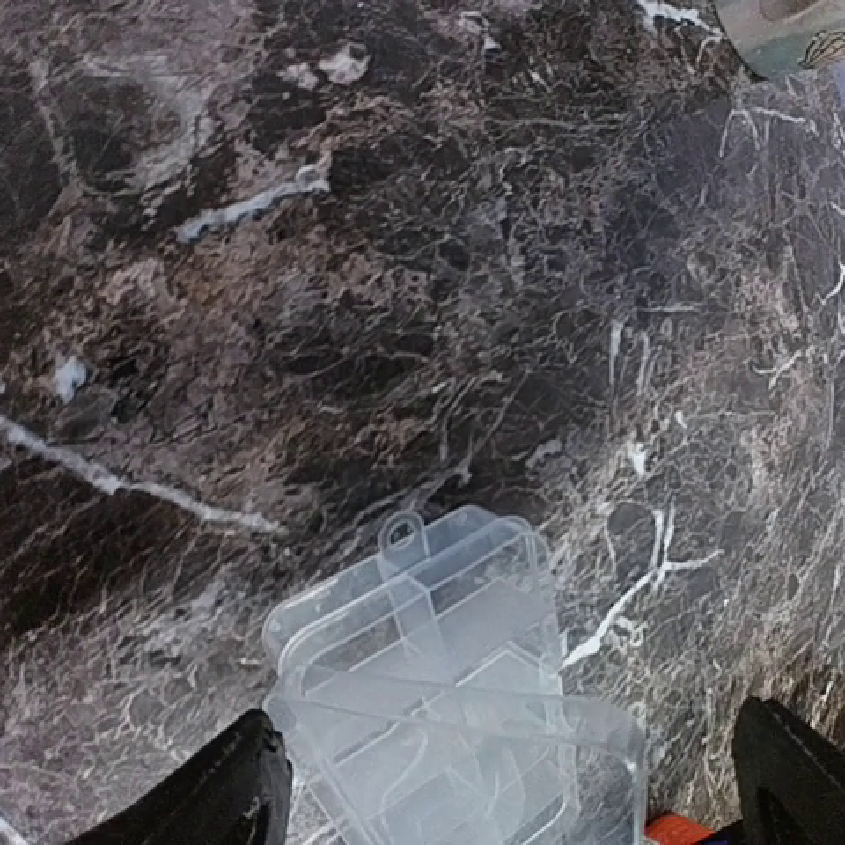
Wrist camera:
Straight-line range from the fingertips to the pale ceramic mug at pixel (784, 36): 34 centimeters.
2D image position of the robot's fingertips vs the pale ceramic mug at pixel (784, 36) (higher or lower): Lower.
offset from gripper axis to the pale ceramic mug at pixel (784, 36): Right by 15 centimeters and up by 18 centimeters.
